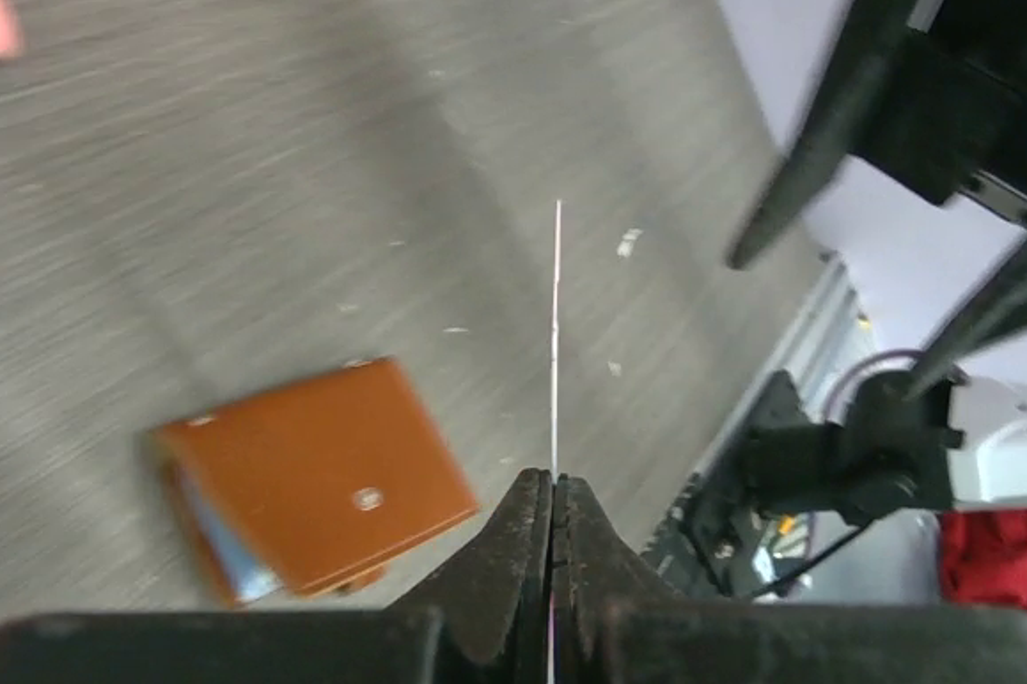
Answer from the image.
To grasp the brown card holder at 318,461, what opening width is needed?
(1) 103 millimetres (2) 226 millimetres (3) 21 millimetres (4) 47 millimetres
1

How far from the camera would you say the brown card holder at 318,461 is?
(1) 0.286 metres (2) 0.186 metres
1

